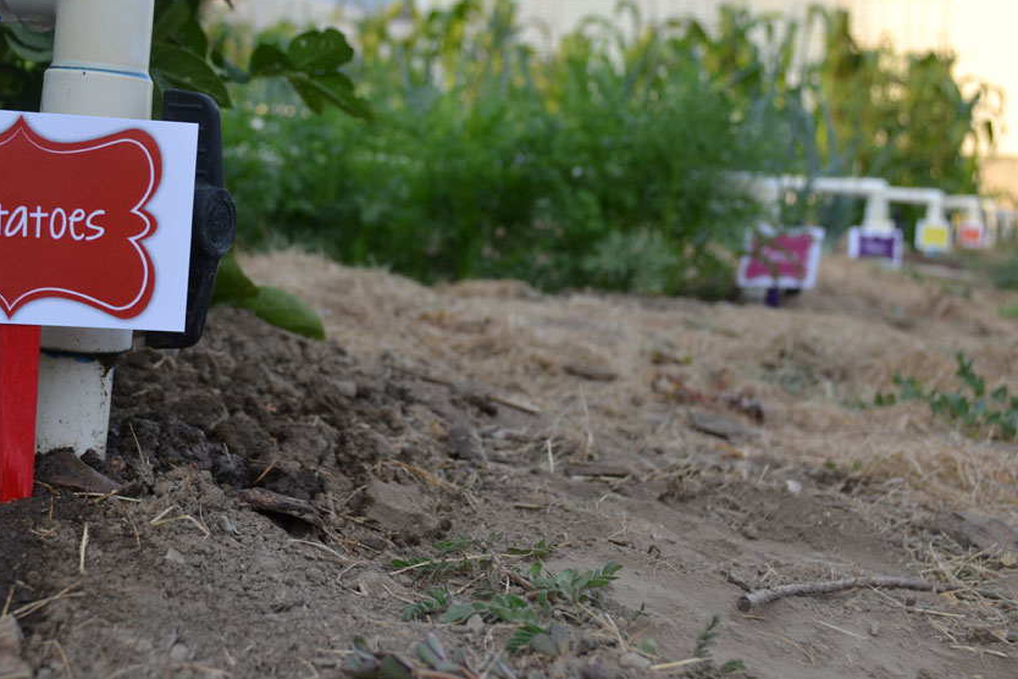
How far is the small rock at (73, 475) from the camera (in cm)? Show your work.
Edges: (35, 469), (121, 487)
True span: about 4.0 cm
Span in the image = sqrt((121 - 35)^2 + (487 - 469)^2) = 88 px
Focal length: about 1480 px
Depth = focal length * true span / span in the image = 1480 * 4.0 / 88 = 67.3 cm
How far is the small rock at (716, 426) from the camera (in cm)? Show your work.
Edges: (687, 417), (752, 436)
True span: about 5.0 cm
Span in the image = sqrt((752 - 687)^2 + (436 - 417)^2) = 68 px
Depth = focal length * true span / span in the image = 1480 * 5.0 / 68 = 108.8 cm
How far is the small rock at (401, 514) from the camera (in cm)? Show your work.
Edges: (363, 505), (441, 522)
True span: about 4.0 cm
Span in the image = sqrt((441 - 363)^2 + (522 - 505)^2) = 80 px
Depth = focal length * true span / span in the image = 1480 * 4.0 / 80 = 74.0 cm
